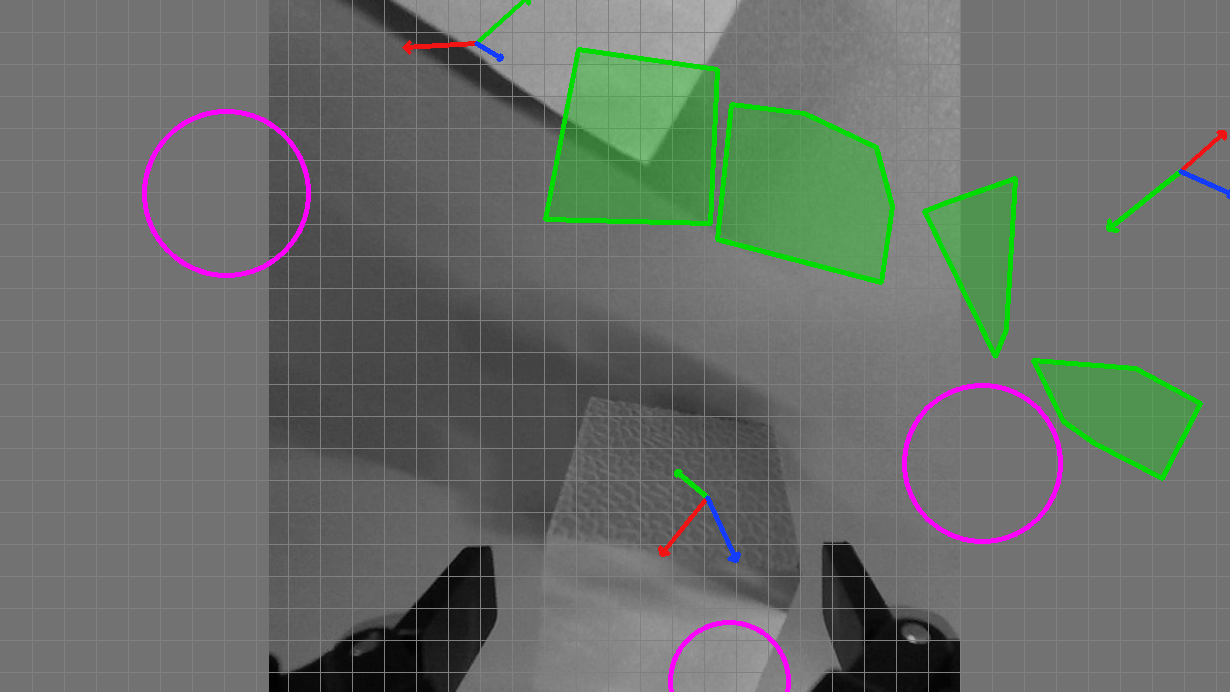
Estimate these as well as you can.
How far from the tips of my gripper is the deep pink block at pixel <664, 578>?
approx 3.9 cm
